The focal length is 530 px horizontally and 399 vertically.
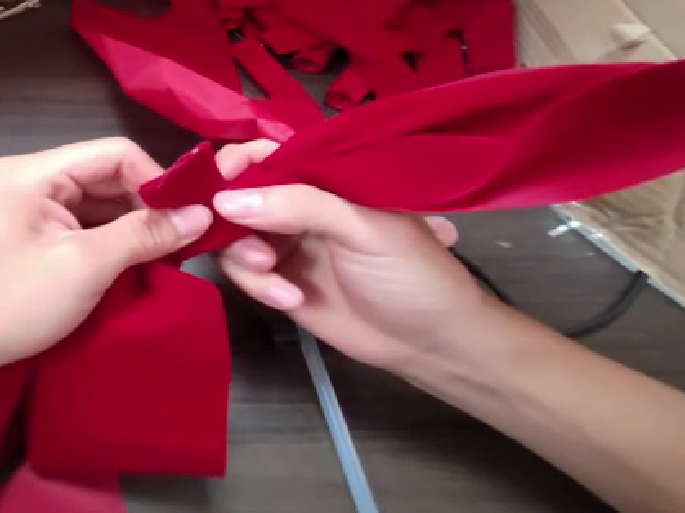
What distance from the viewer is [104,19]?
37.7 cm

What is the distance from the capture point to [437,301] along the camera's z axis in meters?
0.215

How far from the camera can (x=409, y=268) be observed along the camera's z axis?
0.206 metres

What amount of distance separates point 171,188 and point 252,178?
0.138 feet

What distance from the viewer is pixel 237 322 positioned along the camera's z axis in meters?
0.272

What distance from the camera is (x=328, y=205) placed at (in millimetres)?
190

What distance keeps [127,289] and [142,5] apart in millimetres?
395

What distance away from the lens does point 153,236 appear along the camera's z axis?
17.3 cm

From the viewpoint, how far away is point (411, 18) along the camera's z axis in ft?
1.484

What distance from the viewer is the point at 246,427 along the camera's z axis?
262mm

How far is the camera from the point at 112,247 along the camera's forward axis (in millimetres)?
158

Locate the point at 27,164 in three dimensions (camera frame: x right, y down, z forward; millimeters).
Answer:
(-92, -34, 148)

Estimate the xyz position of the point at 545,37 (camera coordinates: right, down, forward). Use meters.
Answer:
(0.149, -0.220, 0.473)

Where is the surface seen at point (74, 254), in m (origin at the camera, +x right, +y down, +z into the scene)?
(-0.072, 0.004, 0.148)
